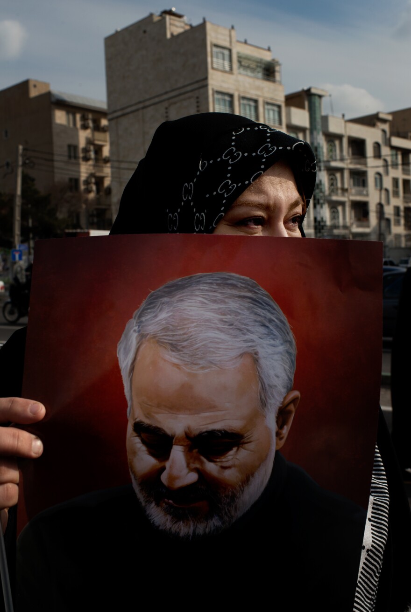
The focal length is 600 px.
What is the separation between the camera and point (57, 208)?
41.4 meters

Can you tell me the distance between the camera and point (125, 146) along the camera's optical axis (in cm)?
4053

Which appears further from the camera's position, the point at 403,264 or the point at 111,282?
the point at 403,264

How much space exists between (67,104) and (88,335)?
54914 mm

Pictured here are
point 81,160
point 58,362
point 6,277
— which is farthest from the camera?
point 81,160

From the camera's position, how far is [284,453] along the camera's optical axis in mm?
871

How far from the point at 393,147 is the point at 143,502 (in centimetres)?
5861

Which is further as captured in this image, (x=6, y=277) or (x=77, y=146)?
(x=77, y=146)

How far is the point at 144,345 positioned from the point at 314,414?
267mm

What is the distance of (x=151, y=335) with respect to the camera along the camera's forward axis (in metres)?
0.86

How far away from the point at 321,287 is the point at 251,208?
353 millimetres

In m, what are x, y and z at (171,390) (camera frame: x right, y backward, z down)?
(-0.05, -0.84, 0.12)

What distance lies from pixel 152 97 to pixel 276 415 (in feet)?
132

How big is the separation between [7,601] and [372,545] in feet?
1.90

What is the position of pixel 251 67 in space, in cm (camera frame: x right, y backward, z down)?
(305, -4003, -1584)

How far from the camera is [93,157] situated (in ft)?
174

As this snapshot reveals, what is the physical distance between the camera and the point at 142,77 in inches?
1547

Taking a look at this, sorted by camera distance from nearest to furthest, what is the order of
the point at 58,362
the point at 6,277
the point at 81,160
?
1. the point at 58,362
2. the point at 6,277
3. the point at 81,160

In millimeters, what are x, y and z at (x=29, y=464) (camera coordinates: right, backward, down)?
(-246, -844, 223)

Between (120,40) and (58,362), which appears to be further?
(120,40)

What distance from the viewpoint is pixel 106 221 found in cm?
5056

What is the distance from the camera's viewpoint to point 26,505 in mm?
842

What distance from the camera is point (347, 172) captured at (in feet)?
162
